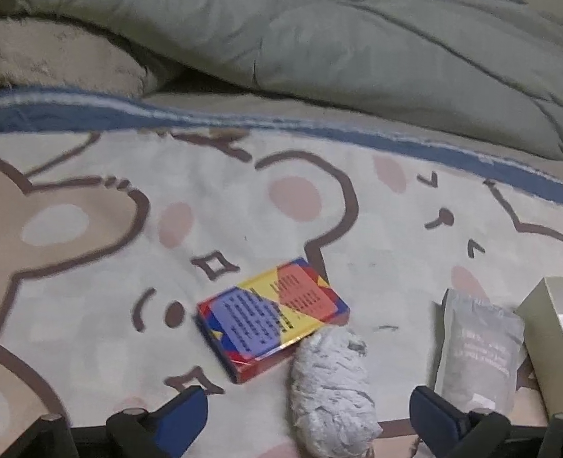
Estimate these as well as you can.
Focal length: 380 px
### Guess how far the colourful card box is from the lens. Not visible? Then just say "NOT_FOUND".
about 9.6 inches

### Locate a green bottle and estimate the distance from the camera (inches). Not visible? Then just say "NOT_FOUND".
NOT_FOUND

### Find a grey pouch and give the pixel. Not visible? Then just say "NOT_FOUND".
(x=478, y=354)

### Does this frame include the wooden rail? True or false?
false

